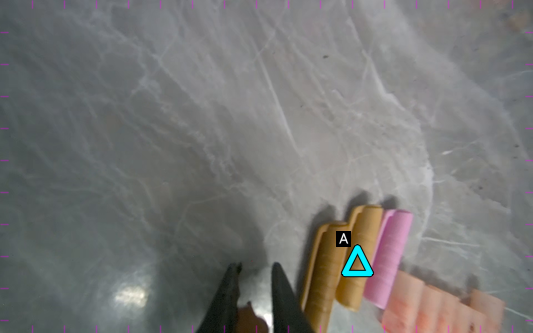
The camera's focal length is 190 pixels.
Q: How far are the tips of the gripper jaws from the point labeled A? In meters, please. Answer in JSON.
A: {"value_m": 0.058}
